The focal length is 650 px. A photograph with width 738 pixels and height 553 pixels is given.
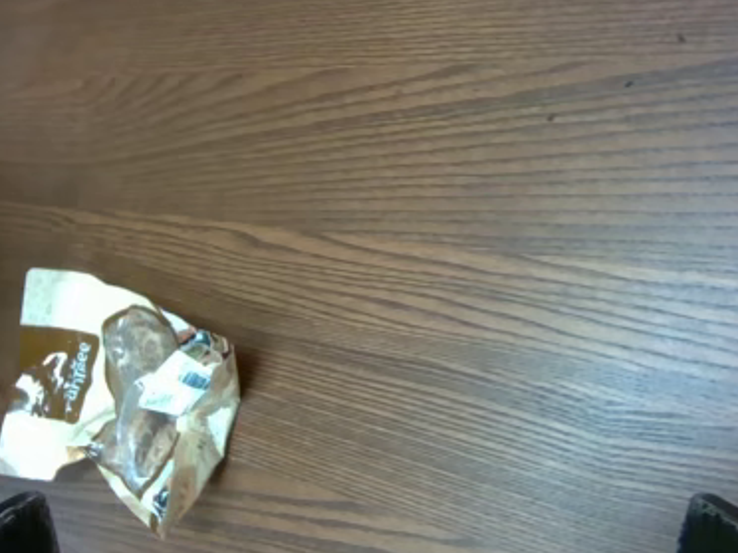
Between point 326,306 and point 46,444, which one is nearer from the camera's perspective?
point 326,306

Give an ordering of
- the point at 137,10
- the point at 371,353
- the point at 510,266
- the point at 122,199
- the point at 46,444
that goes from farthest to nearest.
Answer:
the point at 137,10 → the point at 122,199 → the point at 46,444 → the point at 371,353 → the point at 510,266

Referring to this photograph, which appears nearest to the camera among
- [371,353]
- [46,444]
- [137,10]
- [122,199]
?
[371,353]

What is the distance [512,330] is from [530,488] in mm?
88

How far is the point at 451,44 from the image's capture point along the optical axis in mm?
427

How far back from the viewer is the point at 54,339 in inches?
18.70

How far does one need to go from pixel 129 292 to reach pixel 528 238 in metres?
0.282

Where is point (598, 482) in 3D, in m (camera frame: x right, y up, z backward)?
(0.119, -0.108, -0.333)

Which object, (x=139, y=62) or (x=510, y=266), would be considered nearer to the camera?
(x=510, y=266)

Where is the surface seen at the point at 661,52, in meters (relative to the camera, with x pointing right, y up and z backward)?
(0.165, 0.126, -0.365)

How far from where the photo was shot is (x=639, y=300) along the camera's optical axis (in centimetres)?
34.3

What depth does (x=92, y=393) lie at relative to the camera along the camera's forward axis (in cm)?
45.9

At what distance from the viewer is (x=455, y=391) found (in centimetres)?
37.6

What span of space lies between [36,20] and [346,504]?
0.572 m

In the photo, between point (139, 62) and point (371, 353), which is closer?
point (371, 353)

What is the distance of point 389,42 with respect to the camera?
0.449 m

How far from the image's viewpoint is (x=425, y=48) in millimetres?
435

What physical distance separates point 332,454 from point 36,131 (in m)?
0.437

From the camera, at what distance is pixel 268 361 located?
0.438 metres

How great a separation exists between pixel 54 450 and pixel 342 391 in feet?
0.756

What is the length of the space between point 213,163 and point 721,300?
14.14 inches

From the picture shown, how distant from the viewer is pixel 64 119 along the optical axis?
59.4cm

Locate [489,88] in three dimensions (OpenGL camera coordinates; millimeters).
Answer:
(76, 119, -408)
